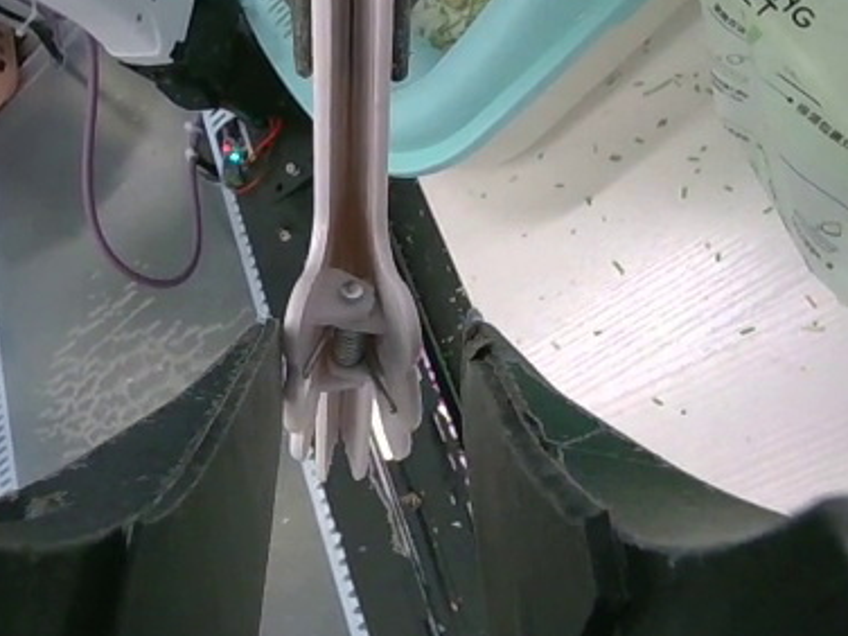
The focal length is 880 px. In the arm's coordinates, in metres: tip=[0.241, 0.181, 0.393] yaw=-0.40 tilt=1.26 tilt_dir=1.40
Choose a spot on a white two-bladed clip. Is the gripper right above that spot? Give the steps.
White two-bladed clip: at (350, 325)
Spot straight below the gripper: (372, 339)
Gap right in the image ~ 0.000 m
Gap up in the image ~ 0.001 m
Image right, in the arm's axes = (cos(yaw), sin(yaw)) = (cos(-0.40), sin(-0.40)) = (0.921, -0.389)
Image up, in the arm's axes = (-sin(yaw), cos(yaw)) = (0.389, 0.921)
Move = gap right * image right + gap up * image up = 0.000 * (0.921, -0.389) + 0.001 * (0.389, 0.921) = (0.000, 0.001) m
New position = tip + move = (0.241, 0.181) + (0.000, 0.001) = (0.241, 0.182) m
Length of the move = sqrt(0.000**2 + 0.001**2) = 0.001 m
Lined up (within 0.02 m)? 0.001 < 0.02, so yes
